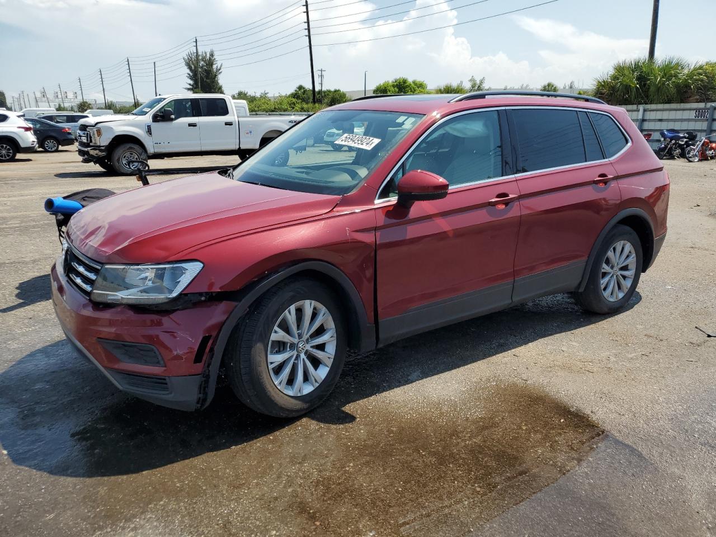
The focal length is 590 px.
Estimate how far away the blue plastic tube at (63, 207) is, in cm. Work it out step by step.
Edge pixels: (44, 205), (83, 206)
True size ≈ 33.3 cm
Apparent size = √((83 - 44)² + (206 - 205)²) = 39 px
Depth = focal length × true size / apparent size = 590 × 33.3 / 39 = 503.8 cm
